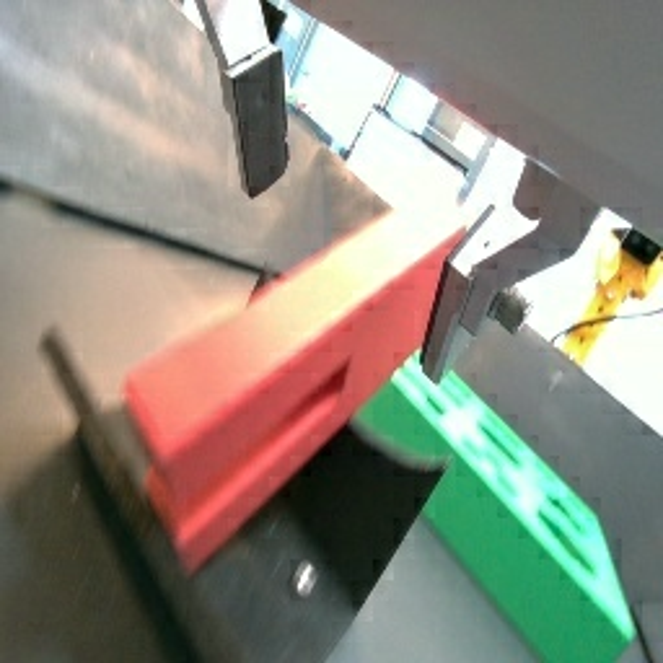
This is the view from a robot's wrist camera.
Input: Roughly how far is pixel (226, 495) from pixel (16, 571) in the actual scene, in m?
Output: Approx. 0.063 metres.
Input: Compute the depth of pixel (115, 299) in camera coordinates. Answer in m.
Output: Approx. 0.261 metres.
Input: Find the distance between pixel (407, 356) and the camera. Answer in m.
Output: Approx. 0.207 metres.
Input: Is pixel (16, 571) more in the foreground than pixel (143, 102)? Yes or no?
Output: Yes.
Input: quick q: pixel (226, 495) under 0.21 metres from the cam? Yes or no?
Output: Yes.
Input: If I'm looking through this camera, how far away is pixel (104, 304), in m?
Output: Approx. 0.248 metres.
Input: Quick one: depth of pixel (169, 470), in m?
Output: Approx. 0.104 metres.
Input: Next, the distance between pixel (169, 470) and pixel (407, 356). Answer in m.
Output: Approx. 0.133 metres.
